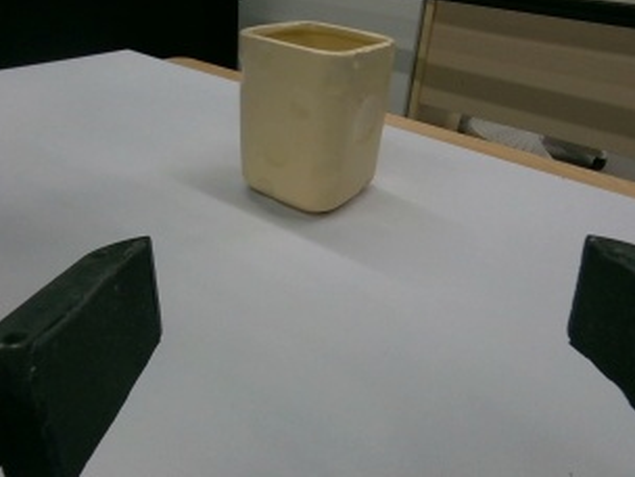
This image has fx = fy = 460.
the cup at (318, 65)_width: 95 millimeters
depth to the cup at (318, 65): 253 millimeters
